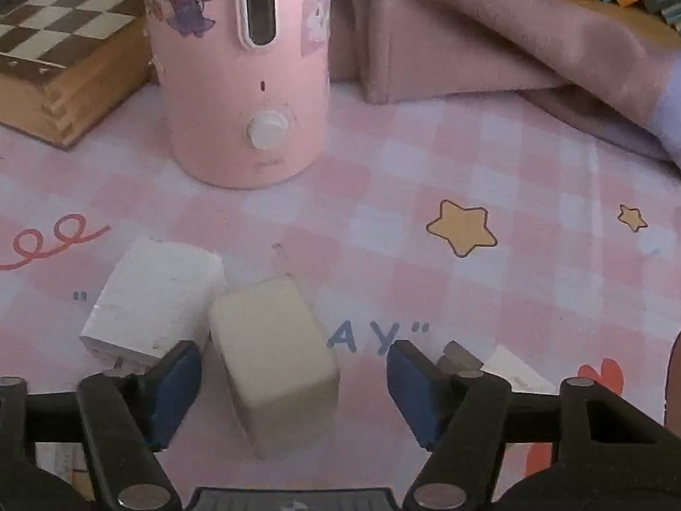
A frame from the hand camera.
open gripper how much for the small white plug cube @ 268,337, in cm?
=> 3.0 cm.
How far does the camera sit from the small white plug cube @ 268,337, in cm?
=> 14.4 cm.
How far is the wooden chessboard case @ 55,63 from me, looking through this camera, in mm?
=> 252 mm.
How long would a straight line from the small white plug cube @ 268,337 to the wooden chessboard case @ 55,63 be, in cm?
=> 20.8 cm.
